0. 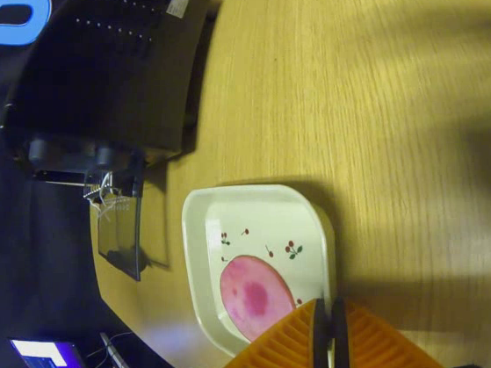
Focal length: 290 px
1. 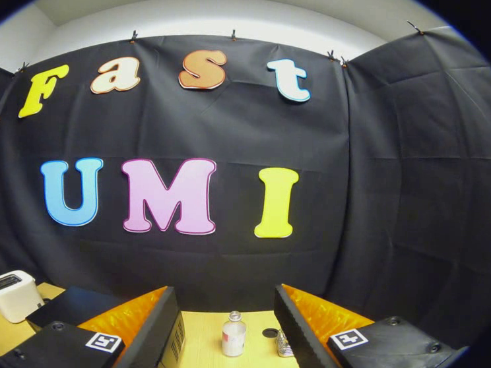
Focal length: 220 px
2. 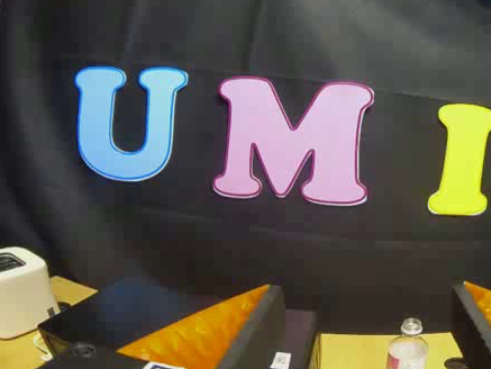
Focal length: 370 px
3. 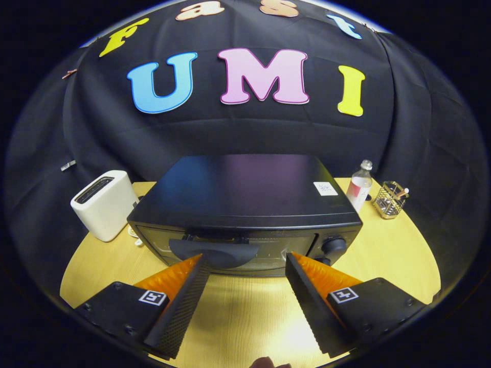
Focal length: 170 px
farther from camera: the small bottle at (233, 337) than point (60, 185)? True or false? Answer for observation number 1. False.
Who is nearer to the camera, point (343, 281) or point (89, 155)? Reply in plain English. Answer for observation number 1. Point (89, 155) is closer to the camera.
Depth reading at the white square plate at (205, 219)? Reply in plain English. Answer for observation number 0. It's about 24.1 centimetres away.
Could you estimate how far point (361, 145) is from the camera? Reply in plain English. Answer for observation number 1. Roughly 87.7 centimetres from the viewpoint.
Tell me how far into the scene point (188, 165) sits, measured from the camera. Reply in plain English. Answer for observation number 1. It's 79.0 centimetres away.
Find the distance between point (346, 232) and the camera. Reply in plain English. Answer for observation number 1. It's roughly 89.0 centimetres from the lens.
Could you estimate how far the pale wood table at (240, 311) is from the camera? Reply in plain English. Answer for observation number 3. The depth is 21.1 centimetres.
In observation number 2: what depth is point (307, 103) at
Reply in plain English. Point (307, 103) sits about 79.6 centimetres away.
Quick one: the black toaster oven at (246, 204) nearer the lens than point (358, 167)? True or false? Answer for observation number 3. True.
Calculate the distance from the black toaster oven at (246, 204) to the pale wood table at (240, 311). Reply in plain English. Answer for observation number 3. Approximately 22.7 centimetres.
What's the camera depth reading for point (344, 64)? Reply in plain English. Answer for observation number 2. It's about 76.3 centimetres away.
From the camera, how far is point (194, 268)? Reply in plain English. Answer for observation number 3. About 11.2 centimetres.
